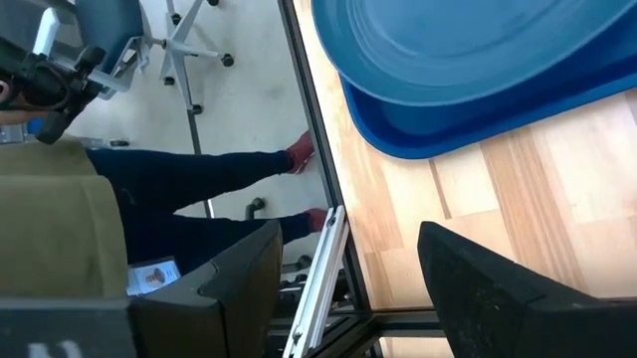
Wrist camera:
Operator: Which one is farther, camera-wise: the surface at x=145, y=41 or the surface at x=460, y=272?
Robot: the surface at x=145, y=41
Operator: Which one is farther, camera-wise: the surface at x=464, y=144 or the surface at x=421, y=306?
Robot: the surface at x=421, y=306
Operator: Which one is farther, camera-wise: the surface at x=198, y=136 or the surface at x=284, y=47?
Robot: the surface at x=198, y=136
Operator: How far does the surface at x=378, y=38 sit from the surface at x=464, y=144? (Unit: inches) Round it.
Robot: about 5 inches
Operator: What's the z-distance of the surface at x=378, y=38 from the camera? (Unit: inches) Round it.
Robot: about 12 inches
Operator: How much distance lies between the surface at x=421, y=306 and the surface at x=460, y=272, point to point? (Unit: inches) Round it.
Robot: about 10 inches
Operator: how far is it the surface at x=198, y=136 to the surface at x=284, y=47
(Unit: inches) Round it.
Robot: about 36 inches
